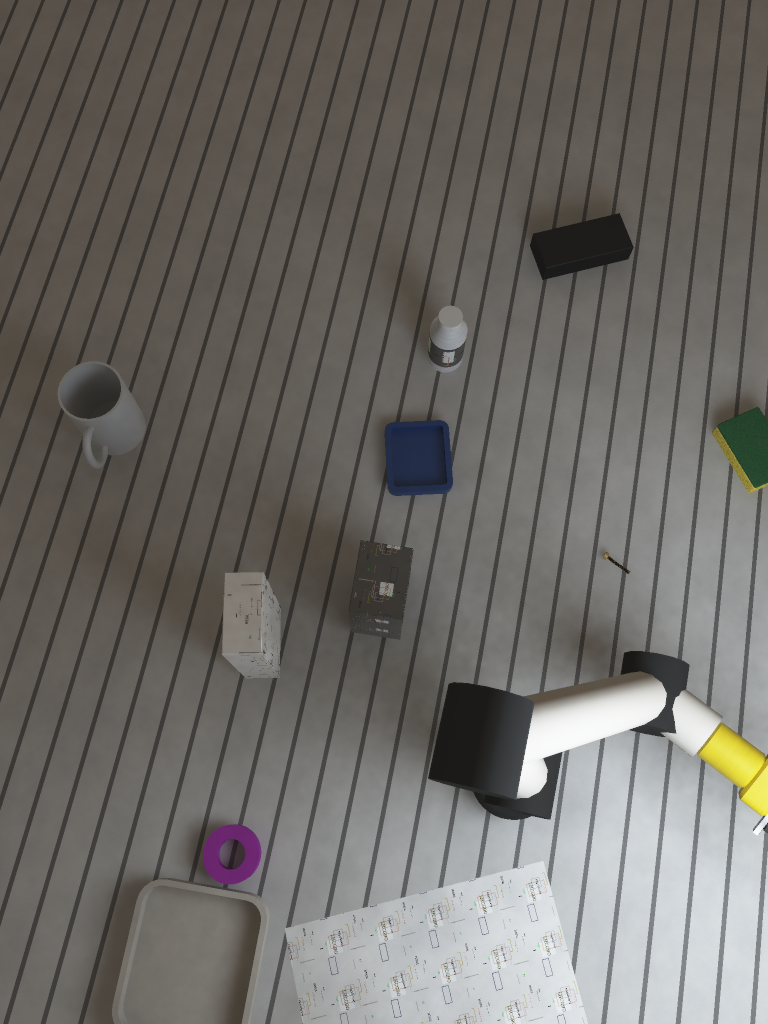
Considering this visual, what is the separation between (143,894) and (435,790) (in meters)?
0.340

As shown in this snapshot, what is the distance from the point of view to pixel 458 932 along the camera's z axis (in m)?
1.023

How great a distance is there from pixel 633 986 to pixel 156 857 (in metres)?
0.543

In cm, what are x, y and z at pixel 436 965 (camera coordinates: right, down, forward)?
(5.7, 49.4, 101.3)

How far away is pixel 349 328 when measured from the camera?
1250 millimetres

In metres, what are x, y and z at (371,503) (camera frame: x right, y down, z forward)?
(-0.016, -0.011, 1.175)

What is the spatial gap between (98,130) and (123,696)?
0.817m

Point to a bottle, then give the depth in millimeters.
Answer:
(447, 339), 1154 millimeters

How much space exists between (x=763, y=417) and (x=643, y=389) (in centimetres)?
15.3

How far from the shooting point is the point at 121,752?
1081mm

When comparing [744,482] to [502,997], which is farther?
[744,482]

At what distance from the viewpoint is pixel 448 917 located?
1.028 meters

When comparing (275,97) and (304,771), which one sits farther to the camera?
(275,97)

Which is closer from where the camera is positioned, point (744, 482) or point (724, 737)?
point (724, 737)

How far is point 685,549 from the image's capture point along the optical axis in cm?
115.8

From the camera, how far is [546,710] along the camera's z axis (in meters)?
0.778

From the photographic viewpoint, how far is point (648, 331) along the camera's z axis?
1.251 meters

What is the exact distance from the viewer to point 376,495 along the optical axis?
3.865 feet
